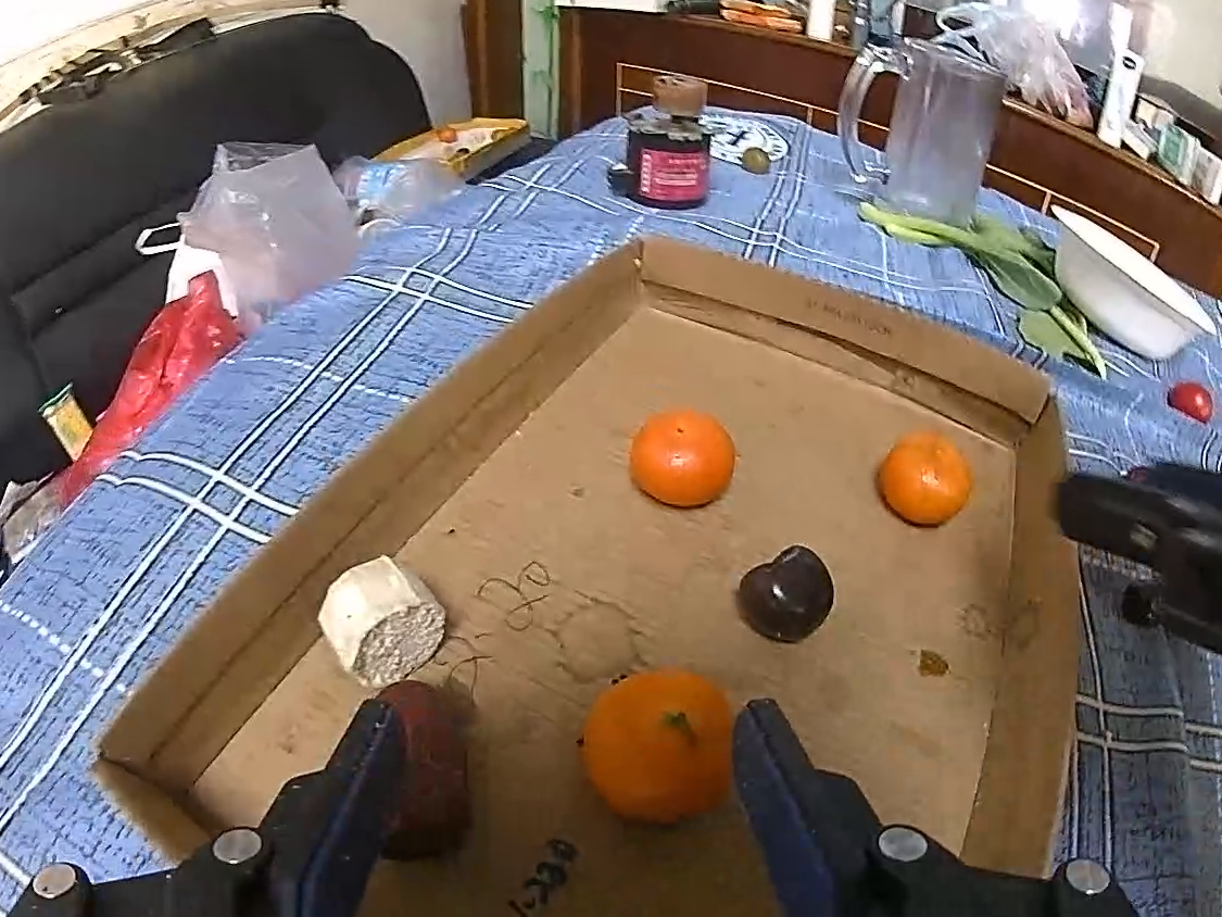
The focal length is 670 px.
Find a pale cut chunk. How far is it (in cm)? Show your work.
Position in the image: (385, 626)
Edge pixels: (333, 652), (430, 589)
Size in the image = √((430 - 333)² + (652 - 589)²) = 116 px
True size ≈ 3.0 cm
Depth = focal length · true size / size in the image = 670 · 3.0 / 116 = 17.3 cm
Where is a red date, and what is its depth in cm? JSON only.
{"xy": [428, 767], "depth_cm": 13.9}
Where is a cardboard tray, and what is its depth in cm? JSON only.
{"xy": [401, 479], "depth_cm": 20.5}
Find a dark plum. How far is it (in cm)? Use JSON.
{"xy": [786, 593], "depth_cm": 17.6}
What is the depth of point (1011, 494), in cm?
23.3
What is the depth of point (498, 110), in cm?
129.2
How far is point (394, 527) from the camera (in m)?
0.21
